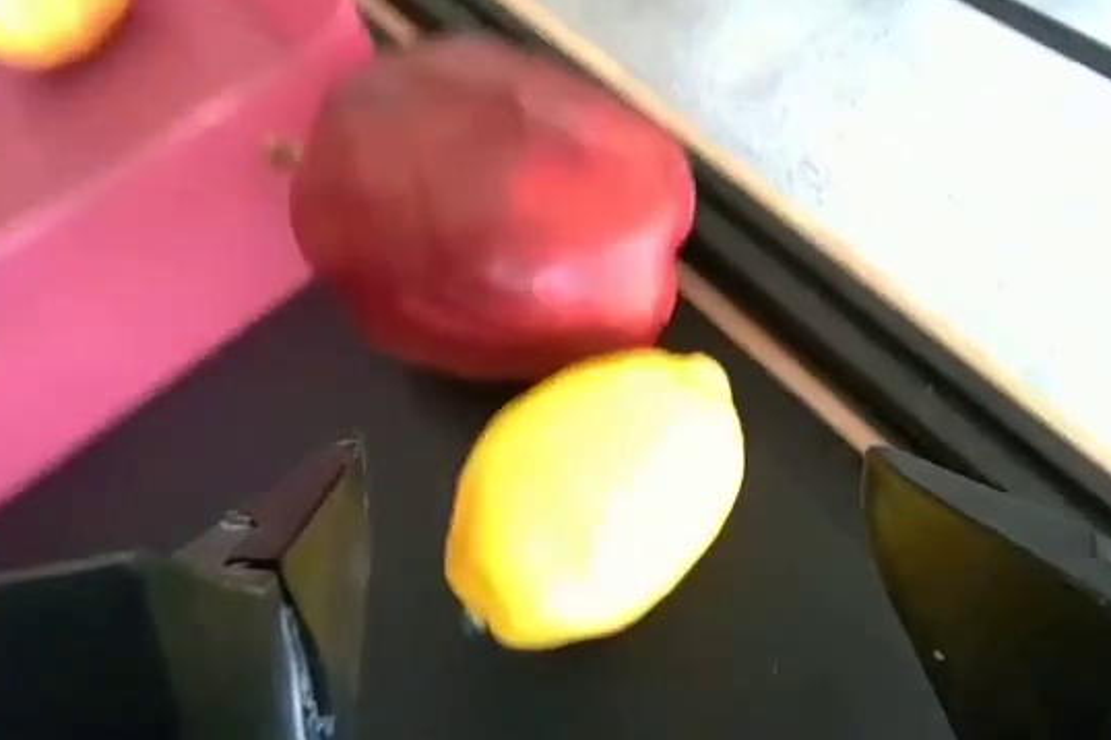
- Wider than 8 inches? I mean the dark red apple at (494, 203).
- nope
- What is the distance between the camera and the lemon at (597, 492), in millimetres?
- Around 125 millimetres.
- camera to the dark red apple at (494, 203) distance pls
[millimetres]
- It's roughly 134 millimetres from the lens.
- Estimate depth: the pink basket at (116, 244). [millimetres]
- Maybe 161 millimetres.
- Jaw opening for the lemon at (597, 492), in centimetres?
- Probably around 6.1 centimetres.
